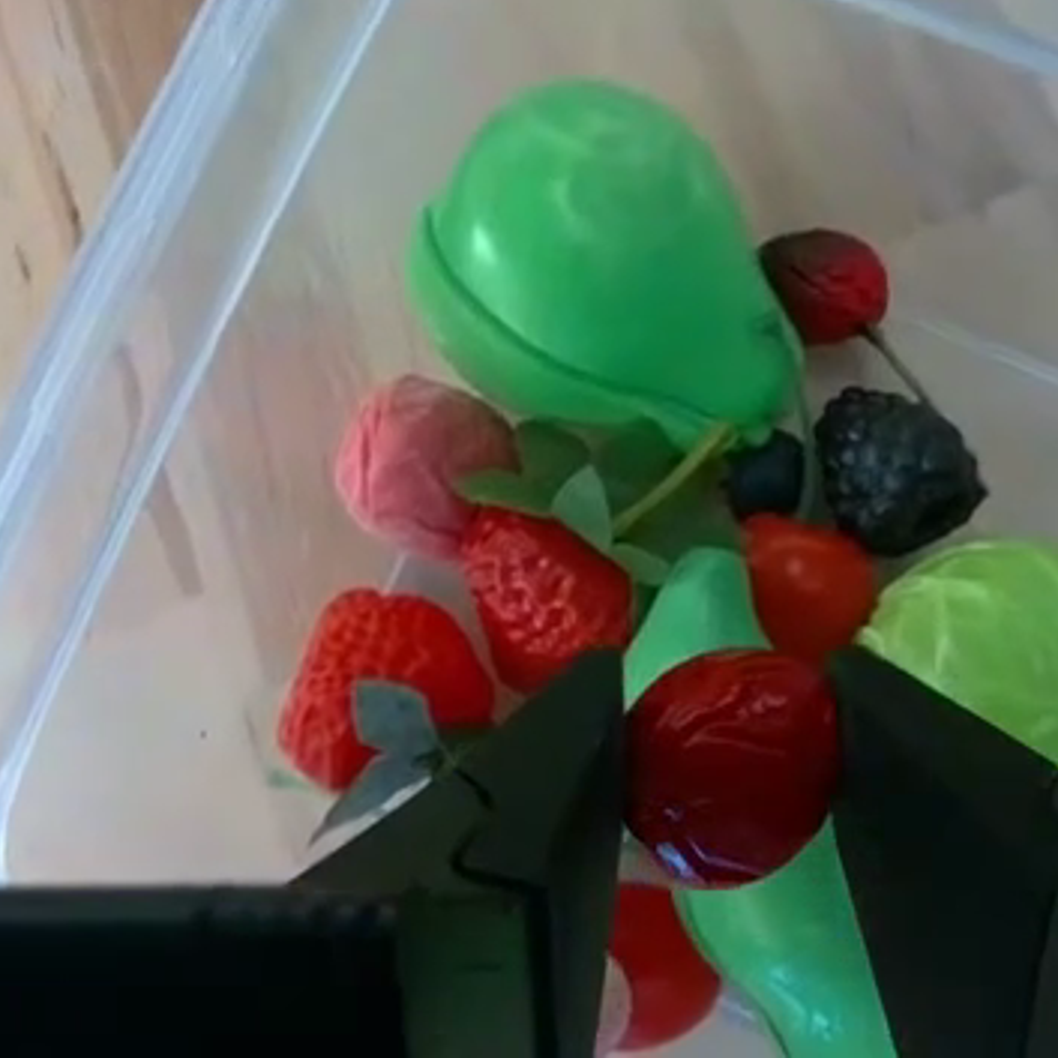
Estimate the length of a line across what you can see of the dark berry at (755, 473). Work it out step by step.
Actual size ≈ 1.1 cm
Endpoints: (726, 473), (801, 473)
Size in pixels = 801 - 726 = 75 px
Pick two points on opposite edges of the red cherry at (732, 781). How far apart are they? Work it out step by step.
Actual size ≈ 2.3 cm
Endpoints: (732, 651), (732, 885)
Size in pixels = 885 - 651 = 234 px
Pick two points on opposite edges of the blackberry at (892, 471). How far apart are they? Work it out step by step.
Actual size ≈ 2.5 cm
Endpoints: (827, 406), (950, 529)
Size in pixels = √((950 - 827)² + (529 - 406)²) = 174 px
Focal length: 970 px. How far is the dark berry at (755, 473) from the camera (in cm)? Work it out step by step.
Depth = focal length × actual size / size in pixels = 970 × 1.1 / 75 = 14.2 cm
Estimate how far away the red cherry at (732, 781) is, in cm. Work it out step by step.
Depth = focal length × actual size / size in pixels = 970 × 2.3 / 234 = 9.5 cm
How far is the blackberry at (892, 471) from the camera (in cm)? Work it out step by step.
Depth = focal length × actual size / size in pixels = 970 × 2.5 / 174 = 13.9 cm
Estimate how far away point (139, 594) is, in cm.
18.0
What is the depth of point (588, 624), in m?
0.128
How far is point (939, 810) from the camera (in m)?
0.073
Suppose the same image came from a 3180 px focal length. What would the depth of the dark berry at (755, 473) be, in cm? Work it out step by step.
Depth = focal length × actual size / size in pixels = 3180 × 1.1 / 75 = 46.6 cm
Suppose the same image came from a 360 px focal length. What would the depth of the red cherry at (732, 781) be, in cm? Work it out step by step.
Depth = focal length × actual size / size in pixels = 360 × 2.3 / 234 = 3.5 cm
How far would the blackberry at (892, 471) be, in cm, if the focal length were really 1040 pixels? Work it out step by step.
Depth = focal length × actual size / size in pixels = 1040 × 2.5 / 174 = 14.9 cm
